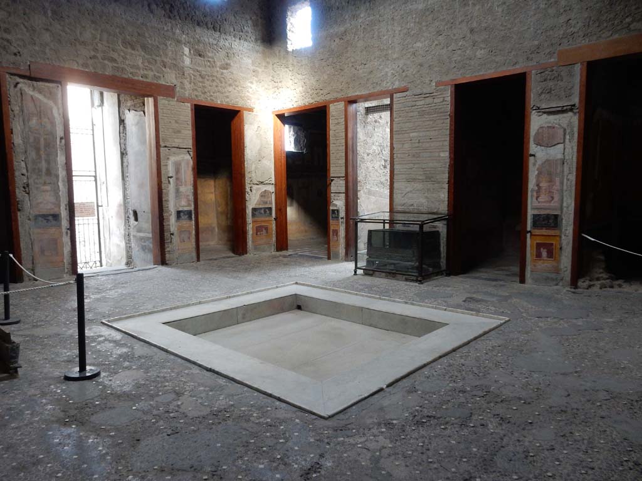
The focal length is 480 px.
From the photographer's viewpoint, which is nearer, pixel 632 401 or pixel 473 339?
pixel 632 401

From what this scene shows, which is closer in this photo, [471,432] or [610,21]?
[471,432]

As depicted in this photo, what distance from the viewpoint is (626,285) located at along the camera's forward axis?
6.59 meters

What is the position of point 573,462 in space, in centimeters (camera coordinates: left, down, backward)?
(-131, 115, -251)

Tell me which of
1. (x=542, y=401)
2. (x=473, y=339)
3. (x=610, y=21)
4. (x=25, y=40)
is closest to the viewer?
(x=542, y=401)

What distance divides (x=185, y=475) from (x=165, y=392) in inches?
42.9

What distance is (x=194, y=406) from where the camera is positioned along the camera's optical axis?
126 inches

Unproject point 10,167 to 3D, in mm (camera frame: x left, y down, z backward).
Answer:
(4563, -1075, -7133)

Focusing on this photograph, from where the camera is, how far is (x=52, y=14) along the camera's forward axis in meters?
7.47

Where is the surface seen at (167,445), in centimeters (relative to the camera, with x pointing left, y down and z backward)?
(86, 115, -271)

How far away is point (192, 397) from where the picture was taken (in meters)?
3.34

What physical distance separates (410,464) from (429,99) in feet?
21.3

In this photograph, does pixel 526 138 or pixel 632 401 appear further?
pixel 526 138

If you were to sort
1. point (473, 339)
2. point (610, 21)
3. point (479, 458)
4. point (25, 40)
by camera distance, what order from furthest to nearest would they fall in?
point (25, 40) > point (610, 21) > point (473, 339) > point (479, 458)

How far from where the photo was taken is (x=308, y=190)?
43.5 feet

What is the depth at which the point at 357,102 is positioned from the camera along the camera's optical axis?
359 inches

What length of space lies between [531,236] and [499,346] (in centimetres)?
314

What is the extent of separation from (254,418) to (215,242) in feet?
29.6

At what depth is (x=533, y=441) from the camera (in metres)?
2.73

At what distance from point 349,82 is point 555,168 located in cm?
406

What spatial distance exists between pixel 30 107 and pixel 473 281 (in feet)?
23.5

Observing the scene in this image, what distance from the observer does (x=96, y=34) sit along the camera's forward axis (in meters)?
7.94

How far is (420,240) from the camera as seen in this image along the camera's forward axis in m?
7.20
